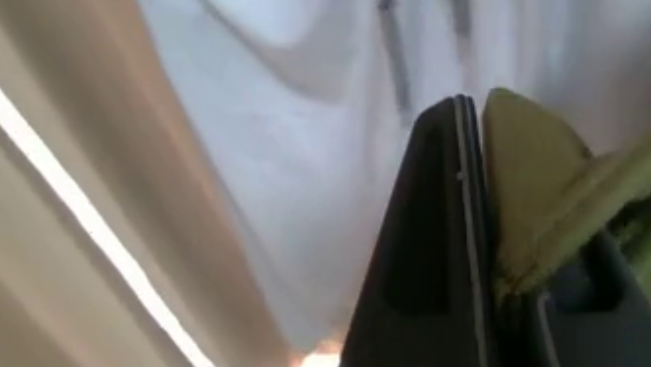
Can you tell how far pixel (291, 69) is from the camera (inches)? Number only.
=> 19.1
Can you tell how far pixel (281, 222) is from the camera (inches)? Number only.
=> 23.5
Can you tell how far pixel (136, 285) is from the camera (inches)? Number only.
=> 29.3
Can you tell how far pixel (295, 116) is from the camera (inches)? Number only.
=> 20.6
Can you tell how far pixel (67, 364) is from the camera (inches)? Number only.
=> 30.9
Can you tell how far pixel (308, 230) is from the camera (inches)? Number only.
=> 23.6
